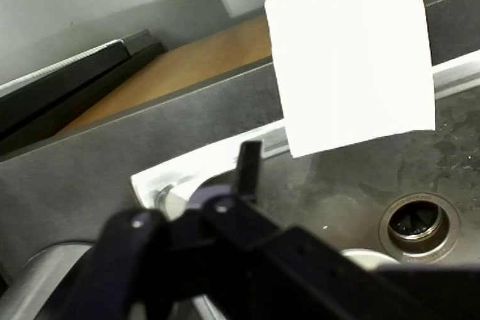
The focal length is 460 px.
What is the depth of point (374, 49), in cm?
42.7
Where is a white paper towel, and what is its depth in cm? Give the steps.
Position in the image: (347, 26)
Endpoints: (277, 77), (428, 50)
Size in the image = sqrt((428 - 277)**2 + (77 - 50)**2) = 153 px
Physical size ~ 14.2 cm
Distance = focal length * physical size / size in the image = 460 * 14.2 / 153 = 42.7 cm
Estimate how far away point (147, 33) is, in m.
1.183
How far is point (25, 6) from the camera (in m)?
1.207
